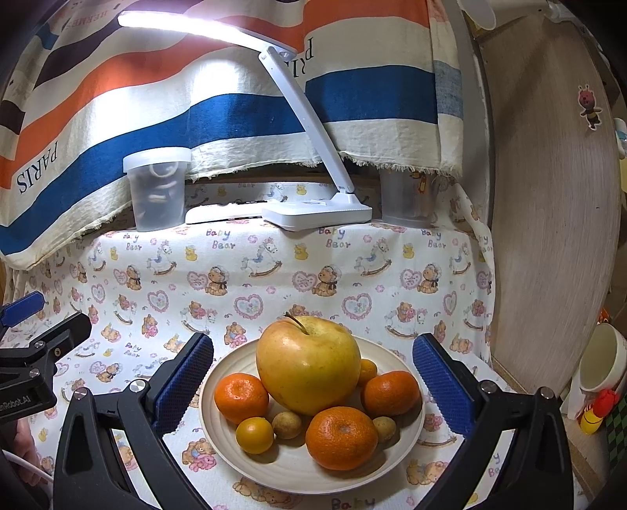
Depth of the spot at [127, 349] from the viewer?
Answer:
24.0 cm
Depth of the spot at [434, 164] from the viewer?
Answer:
21.4 cm
Depth of the spot at [421, 108] from the viewer?
Answer:
19.1 cm
Depth of the spot at [162, 308] from the viewer?
Answer:
28.1 cm
